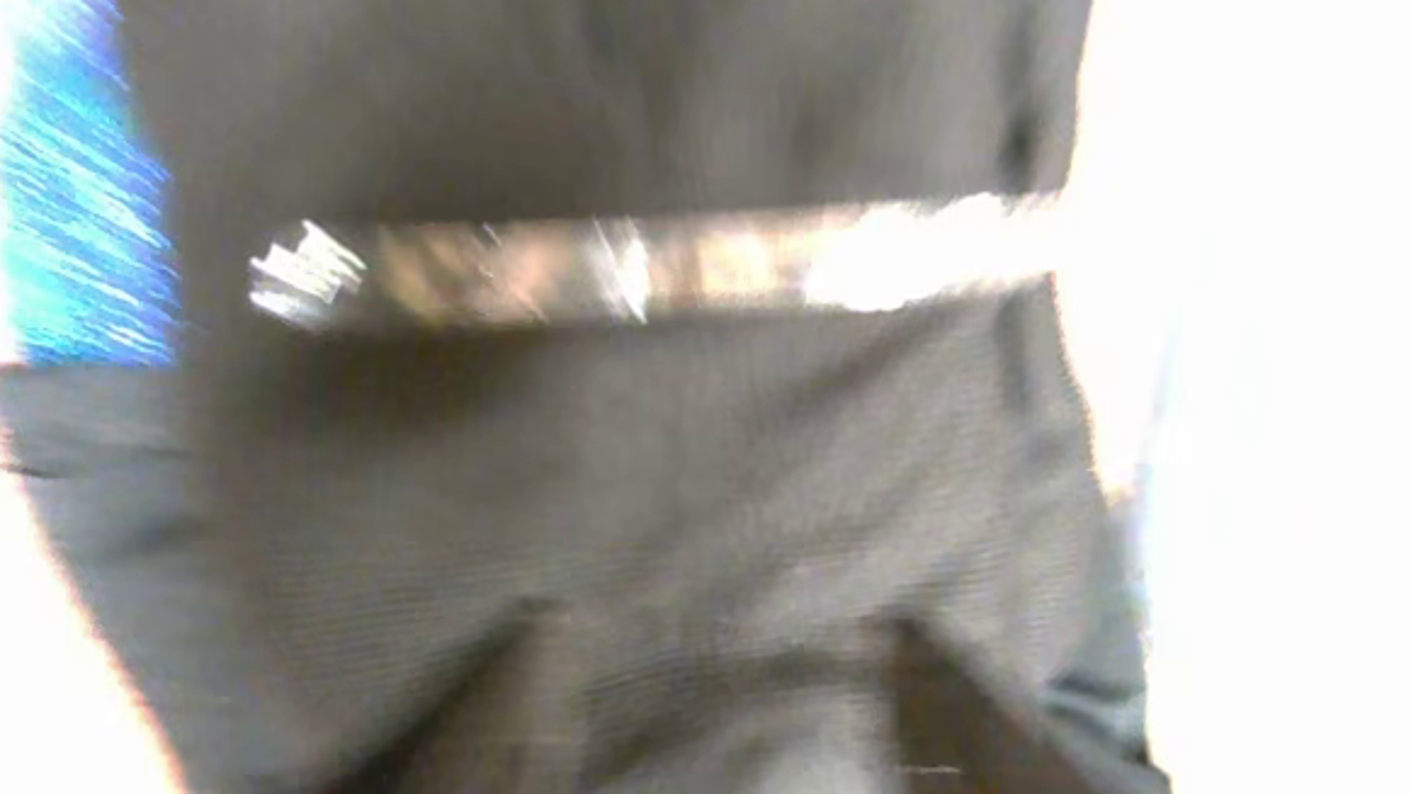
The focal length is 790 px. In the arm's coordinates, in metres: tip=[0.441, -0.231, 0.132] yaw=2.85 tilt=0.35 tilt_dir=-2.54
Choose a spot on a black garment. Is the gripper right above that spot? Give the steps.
Black garment: pixel (545, 552)
Spot straight below the gripper: (646, 455)
Offset right in the picture ≈ -0.022 m
Offset up in the picture ≈ -0.018 m
Picture right, in the arm's axes = (cos(yaw), sin(yaw)) = (cos(2.85), sin(2.85)) = (-0.958, 0.287)
Picture up, in the arm's axes = (-sin(yaw), cos(yaw)) = (-0.287, -0.958)
Move = offset right · picture right + offset up · picture up = -0.022 · (-0.958, 0.287) + (-0.018) · (-0.287, -0.958) = (0.026, 0.011) m
Target = tip + move = (0.441, -0.231) + (0.026, 0.011) = (0.467, -0.220) m
Length of the move = √(0.026² + 0.011²) = 0.028 m
Lined up (within 0.02 m)? 0.028 ≥ 0.02, so no
